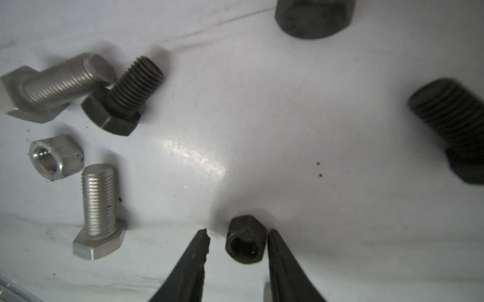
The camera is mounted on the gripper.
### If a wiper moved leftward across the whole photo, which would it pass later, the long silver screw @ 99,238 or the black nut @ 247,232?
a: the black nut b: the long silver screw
b

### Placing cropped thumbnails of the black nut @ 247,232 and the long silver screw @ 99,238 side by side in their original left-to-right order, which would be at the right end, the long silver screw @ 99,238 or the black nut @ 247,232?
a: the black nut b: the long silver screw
a

